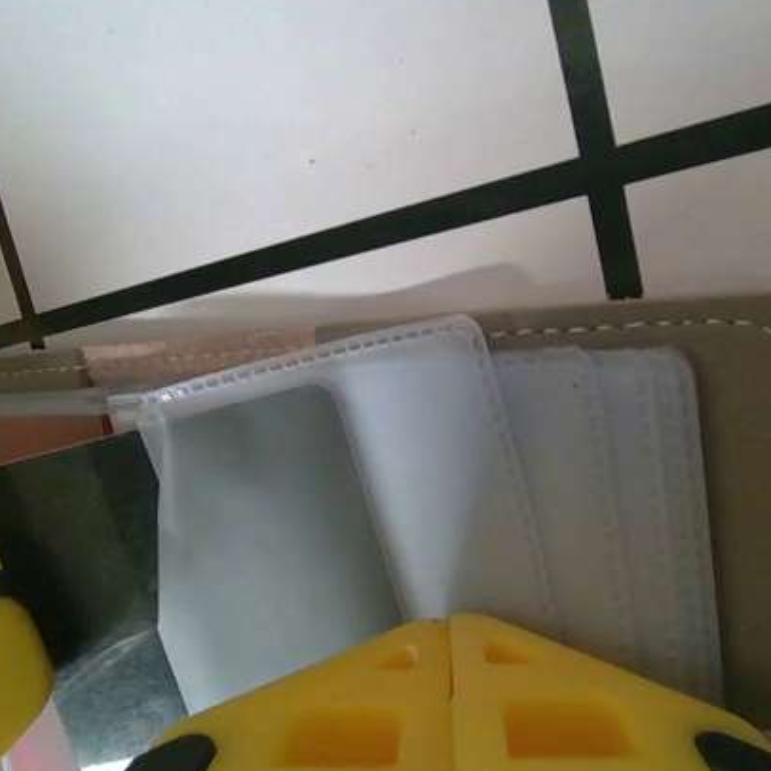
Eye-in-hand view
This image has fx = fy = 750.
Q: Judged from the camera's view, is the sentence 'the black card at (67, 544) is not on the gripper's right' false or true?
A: true
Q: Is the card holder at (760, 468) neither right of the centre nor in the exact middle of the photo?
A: no
